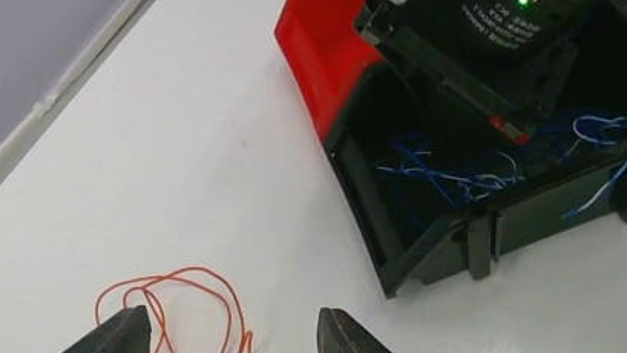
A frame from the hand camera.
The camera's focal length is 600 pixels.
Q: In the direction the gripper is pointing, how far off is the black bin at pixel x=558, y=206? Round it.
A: 13 centimetres.
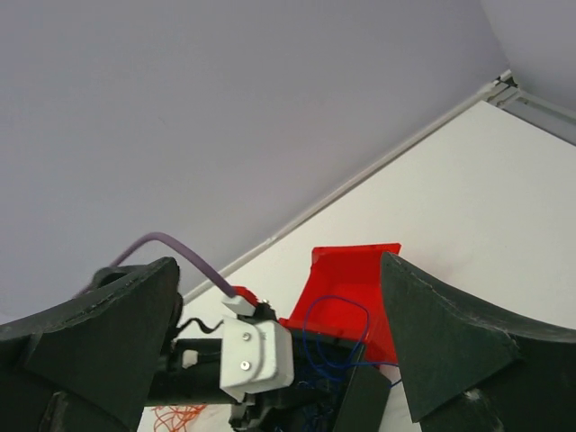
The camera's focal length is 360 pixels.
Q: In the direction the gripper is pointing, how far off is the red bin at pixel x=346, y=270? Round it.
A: 18 centimetres.
